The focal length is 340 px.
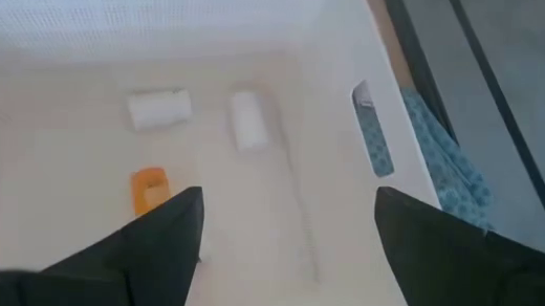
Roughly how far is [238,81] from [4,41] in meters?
0.241

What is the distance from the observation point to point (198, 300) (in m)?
0.364

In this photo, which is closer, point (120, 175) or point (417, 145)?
point (417, 145)

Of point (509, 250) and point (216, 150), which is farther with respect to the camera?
point (216, 150)

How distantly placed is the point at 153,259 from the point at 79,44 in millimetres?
302

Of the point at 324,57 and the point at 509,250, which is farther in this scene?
the point at 324,57

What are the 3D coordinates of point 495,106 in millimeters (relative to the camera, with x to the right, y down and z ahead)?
(1196, -251, 1894)

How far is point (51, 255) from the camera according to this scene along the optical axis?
33.8 centimetres

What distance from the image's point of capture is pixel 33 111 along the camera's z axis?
1.222 ft

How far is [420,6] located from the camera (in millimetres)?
1985

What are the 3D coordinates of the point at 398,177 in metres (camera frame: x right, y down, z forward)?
(0.093, 0.018, 0.257)

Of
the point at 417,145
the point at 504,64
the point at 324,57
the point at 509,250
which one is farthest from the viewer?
the point at 504,64

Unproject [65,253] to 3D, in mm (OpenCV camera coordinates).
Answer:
(-216, 105, 342)

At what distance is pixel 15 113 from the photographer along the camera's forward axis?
14.43 inches

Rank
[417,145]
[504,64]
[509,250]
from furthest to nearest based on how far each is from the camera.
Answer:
[504,64]
[417,145]
[509,250]

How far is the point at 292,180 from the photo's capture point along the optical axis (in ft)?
1.399

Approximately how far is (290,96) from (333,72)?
0.098 metres

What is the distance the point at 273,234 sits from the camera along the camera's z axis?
0.403 m

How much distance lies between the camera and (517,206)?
1.723 meters

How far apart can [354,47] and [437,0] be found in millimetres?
2126

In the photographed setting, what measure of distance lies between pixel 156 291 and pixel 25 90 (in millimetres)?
395

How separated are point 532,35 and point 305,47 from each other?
2.464 metres

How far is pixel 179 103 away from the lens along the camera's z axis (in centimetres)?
40.5
